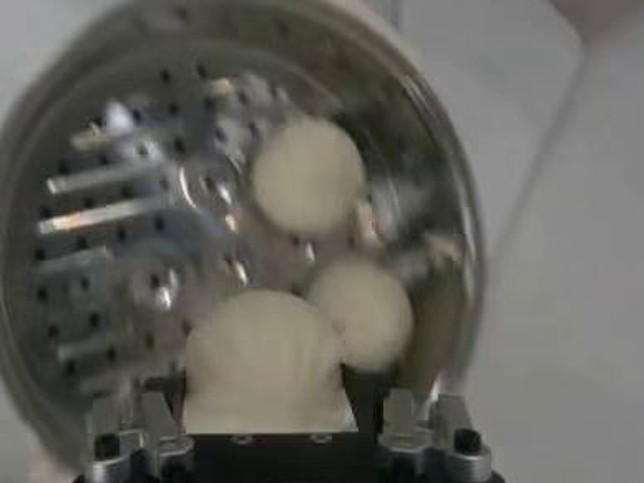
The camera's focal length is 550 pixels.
(1) Which is more close to camera, the point at (417, 156) or the point at (512, 195)?
Solution: The point at (417, 156).
(2) I'm trying to figure out how much farther back the point at (414, 274) is than the point at (90, 392). Any idea? Answer in mm.
Solution: About 97 millimetres.
(3) Can you tell how far the point at (563, 231) is from the camera? Answer in mm.
Solution: About 630 millimetres.
(4) Could you estimate how far the point at (558, 55) is from the camera? Answer in mm.
Solution: About 743 millimetres.
(5) depth from camera for the point at (443, 379)
Answer in mm.
Solution: About 359 millimetres.
(6) The point at (443, 379) is how far from the point at (414, 274)? Answer in mm.
Solution: About 79 millimetres.
